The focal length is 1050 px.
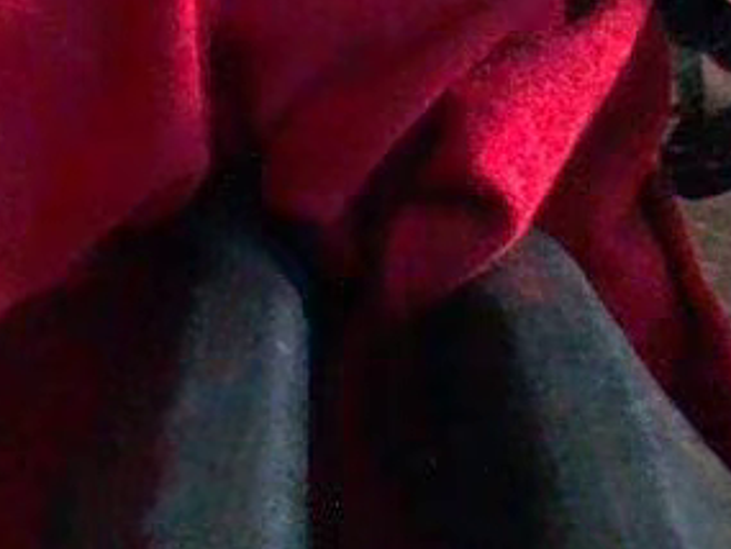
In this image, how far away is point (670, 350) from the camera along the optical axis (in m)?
0.097

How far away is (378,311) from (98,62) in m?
0.028

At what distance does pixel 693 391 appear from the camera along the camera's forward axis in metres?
0.097

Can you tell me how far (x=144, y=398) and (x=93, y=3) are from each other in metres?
0.027

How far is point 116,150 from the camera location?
0.072 meters

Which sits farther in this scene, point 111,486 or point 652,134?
point 652,134

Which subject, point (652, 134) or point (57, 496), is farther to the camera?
point (652, 134)

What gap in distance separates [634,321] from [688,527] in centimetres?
3.4

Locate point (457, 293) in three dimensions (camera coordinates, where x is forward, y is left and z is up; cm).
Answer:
(7.8, -0.7, -0.1)

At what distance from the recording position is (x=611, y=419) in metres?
0.066

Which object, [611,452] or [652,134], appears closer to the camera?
[611,452]

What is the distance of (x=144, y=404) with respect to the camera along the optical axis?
0.063m

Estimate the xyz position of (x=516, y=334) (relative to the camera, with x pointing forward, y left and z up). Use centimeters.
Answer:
(7.2, -1.0, -0.4)

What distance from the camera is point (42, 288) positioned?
0.071 metres

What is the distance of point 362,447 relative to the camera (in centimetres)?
8.6

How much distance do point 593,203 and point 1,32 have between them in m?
0.051

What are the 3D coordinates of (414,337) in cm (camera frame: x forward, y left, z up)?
(8.1, -0.4, -0.5)

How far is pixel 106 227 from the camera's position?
0.073 meters

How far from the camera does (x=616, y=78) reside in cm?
8.6

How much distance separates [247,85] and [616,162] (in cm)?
3.3

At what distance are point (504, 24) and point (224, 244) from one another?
0.026 m
